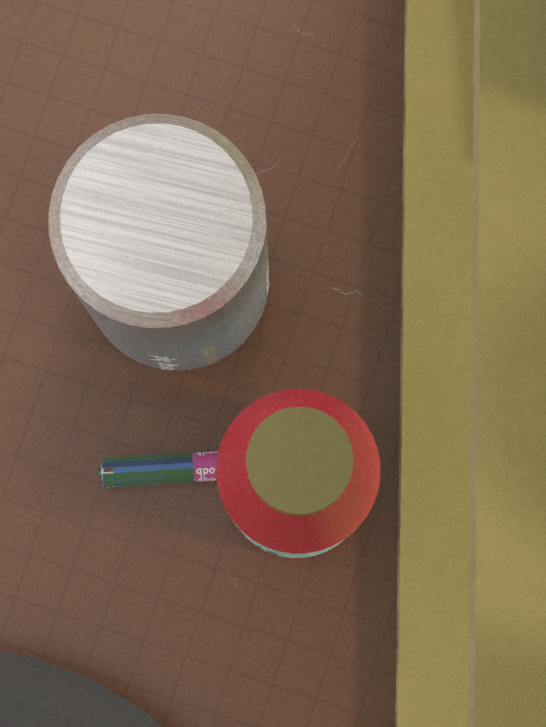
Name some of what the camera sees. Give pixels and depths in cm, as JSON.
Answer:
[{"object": "battery", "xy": [158, 469], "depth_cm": 67.7}, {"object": "bottle", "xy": [298, 472], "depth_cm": 53.2}]

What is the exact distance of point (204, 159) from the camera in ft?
1.89

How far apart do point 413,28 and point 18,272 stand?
169 millimetres

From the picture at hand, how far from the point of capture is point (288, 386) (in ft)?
2.27

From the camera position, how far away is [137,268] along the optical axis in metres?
0.57

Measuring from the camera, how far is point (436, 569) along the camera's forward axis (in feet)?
2.19

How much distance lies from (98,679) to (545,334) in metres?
0.32

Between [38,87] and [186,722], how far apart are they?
23.7 centimetres

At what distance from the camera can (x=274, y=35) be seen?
706 mm

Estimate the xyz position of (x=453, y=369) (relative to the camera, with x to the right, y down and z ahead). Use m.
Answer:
(0.064, 0.002, 0.677)

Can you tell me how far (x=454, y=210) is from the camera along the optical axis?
2.244 ft

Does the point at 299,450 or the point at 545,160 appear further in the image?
the point at 299,450

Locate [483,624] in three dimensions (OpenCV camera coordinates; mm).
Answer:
(45, 55, 404)

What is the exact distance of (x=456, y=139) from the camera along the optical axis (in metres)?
0.69

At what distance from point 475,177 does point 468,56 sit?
27.7 centimetres

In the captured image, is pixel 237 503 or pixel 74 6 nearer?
pixel 237 503

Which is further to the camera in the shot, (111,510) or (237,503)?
(111,510)

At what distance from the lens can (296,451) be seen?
1.747ft
